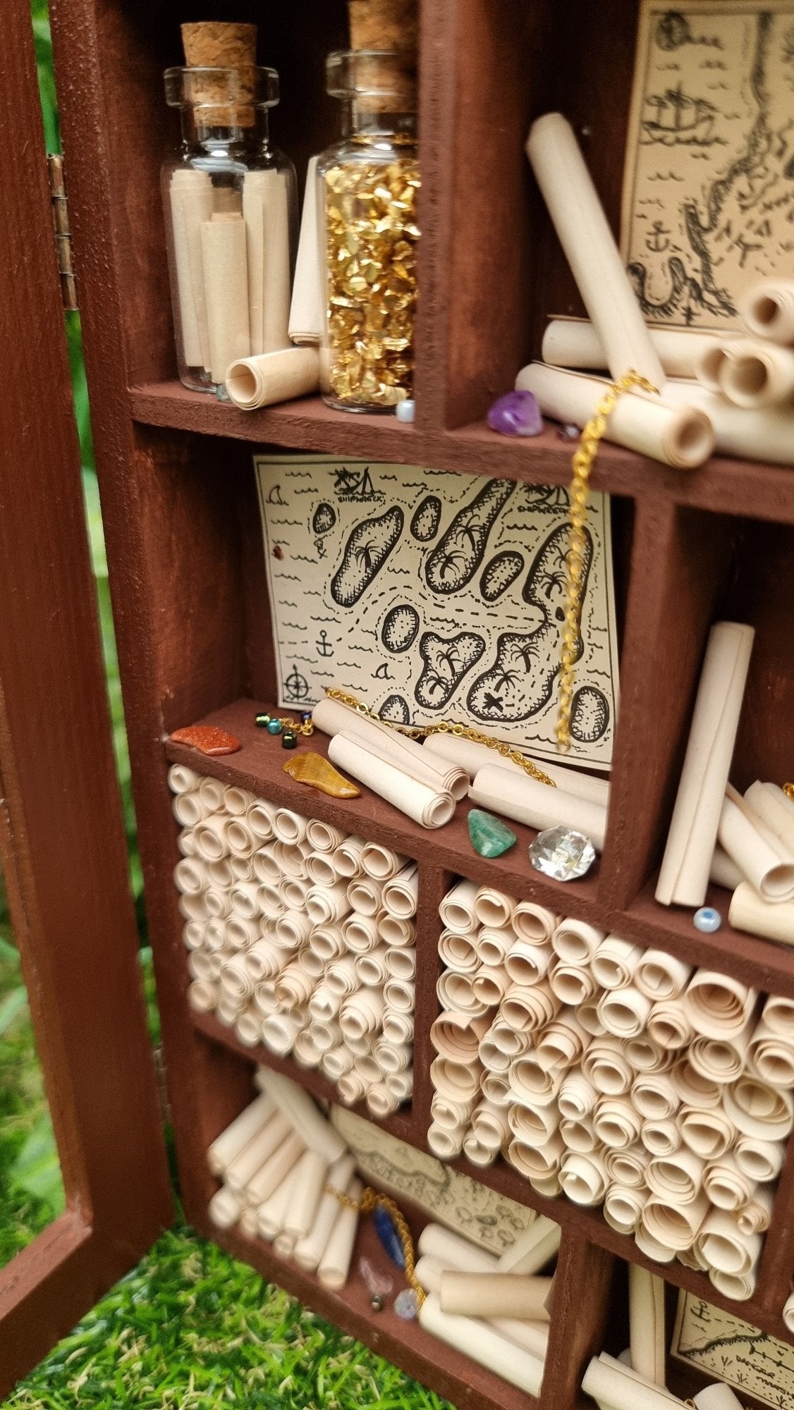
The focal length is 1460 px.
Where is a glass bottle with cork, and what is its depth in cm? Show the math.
Location: (371, 220)
Endpoints: (362, 409), (382, 0)
Span in pixels = √((382 - 362)² + (409 - 0)²) = 409 px
True span ≈ 5.4 cm
Distance from the camera = focal length · true span / span in pixels = 1460 · 5.4 / 409 = 19.3 cm
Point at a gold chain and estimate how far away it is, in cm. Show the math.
Location: (578, 543)
Endpoints: (558, 746), (612, 382)
Span in pixels = √((612 - 558)² + (746 - 382)²) = 368 px
True span ≈ 4.6 cm
Distance from the camera = focal length · true span / span in pixels = 1460 · 4.6 / 368 = 18.2 cm
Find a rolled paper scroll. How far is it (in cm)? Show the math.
Location: (706, 765)
Endpoints: (678, 904), (735, 622)
Span in pixels = √((735 - 678)² + (904 - 622)²) = 288 px
True span ≈ 3.9 cm
Distance from the camera = focal length · true span / span in pixels = 1460 · 3.9 / 288 = 19.8 cm
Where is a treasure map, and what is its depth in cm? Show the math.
Location: (437, 596)
Endpoints: (262, 520), (615, 678)
Span in pixels = √((615 - 262)² + (678 - 520)²) = 387 px
True span ≈ 6.1 cm
Distance from the camera = focal length · true span / span in pixels = 1460 · 6.1 / 387 = 23.0 cm
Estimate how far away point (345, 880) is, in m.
0.23
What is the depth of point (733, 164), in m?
0.18
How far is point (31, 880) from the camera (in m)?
0.24
